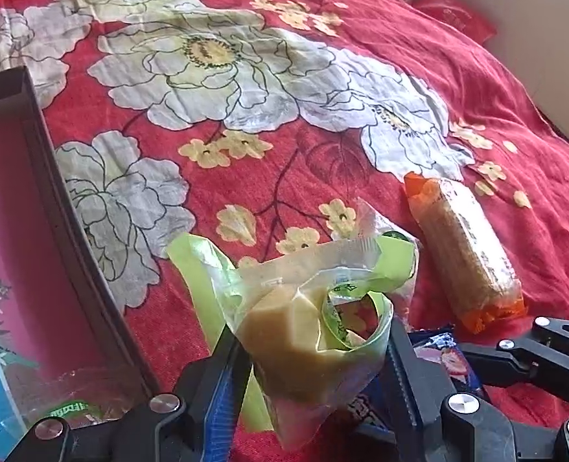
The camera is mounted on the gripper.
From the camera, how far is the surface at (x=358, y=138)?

24.4 centimeters

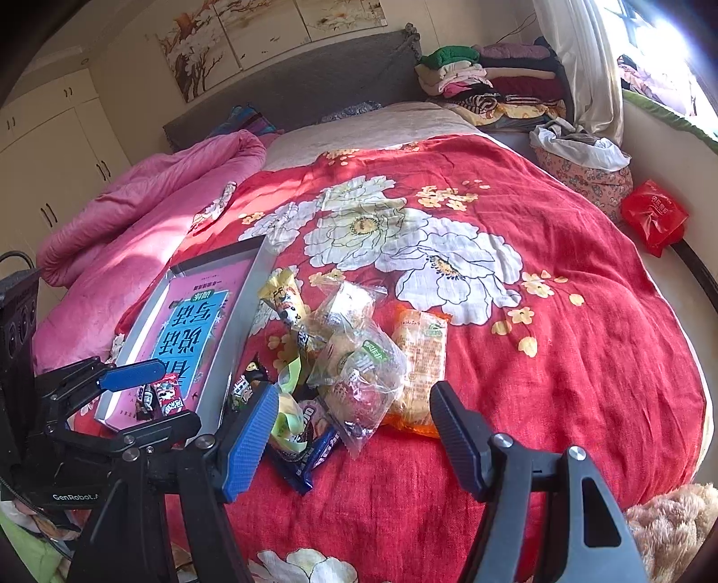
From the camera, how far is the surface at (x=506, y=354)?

17.7 centimeters

